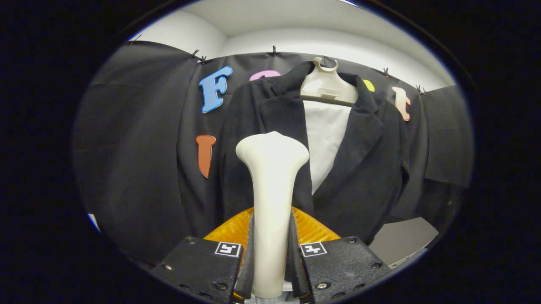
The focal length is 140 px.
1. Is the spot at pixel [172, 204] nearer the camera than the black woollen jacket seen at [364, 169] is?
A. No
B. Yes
A. No
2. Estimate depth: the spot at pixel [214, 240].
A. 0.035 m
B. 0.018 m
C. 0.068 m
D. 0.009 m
C. 0.068 m
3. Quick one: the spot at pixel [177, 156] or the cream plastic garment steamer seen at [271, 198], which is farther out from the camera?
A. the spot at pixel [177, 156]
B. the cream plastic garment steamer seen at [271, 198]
A. the spot at pixel [177, 156]
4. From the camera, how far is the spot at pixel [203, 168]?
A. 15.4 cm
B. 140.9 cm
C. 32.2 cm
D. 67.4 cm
D. 67.4 cm
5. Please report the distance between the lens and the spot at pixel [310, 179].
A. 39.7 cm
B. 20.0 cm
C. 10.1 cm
B. 20.0 cm
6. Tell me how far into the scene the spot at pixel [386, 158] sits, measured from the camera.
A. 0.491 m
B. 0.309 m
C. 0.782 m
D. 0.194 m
D. 0.194 m
